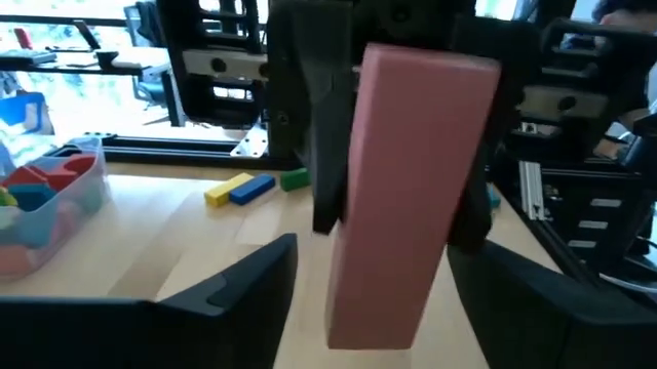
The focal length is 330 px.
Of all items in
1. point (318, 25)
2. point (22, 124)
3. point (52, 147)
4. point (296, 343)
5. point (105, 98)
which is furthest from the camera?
point (105, 98)

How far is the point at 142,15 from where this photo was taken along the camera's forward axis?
8.378 ft

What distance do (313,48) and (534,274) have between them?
86 millimetres

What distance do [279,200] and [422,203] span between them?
0.41 m

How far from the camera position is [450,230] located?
0.08 m

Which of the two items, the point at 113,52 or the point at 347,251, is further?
the point at 113,52

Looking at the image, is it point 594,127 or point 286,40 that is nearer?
point 286,40

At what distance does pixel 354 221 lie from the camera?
0.08m

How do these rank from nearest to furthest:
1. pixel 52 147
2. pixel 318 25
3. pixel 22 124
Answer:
pixel 318 25 → pixel 52 147 → pixel 22 124

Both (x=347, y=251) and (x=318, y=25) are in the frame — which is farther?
(x=318, y=25)

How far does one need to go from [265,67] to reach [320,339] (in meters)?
0.23

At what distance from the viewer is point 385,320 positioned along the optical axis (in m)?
0.09

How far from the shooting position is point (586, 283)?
1.129 feet

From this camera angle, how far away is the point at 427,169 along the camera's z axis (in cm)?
7.4

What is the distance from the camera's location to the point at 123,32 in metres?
2.75

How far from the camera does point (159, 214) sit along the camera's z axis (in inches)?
17.01

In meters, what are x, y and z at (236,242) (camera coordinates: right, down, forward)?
(-0.112, 0.064, 0.391)

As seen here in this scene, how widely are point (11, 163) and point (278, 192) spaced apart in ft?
1.20

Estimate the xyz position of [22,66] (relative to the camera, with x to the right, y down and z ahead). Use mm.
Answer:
(-1539, -606, 1636)

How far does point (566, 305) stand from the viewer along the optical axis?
2.30 inches

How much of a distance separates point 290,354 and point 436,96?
10.25 inches

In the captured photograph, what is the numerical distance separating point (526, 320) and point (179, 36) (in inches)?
5.85

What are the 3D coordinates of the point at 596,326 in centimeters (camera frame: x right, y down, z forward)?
(4.2, 2.2, 5.2)
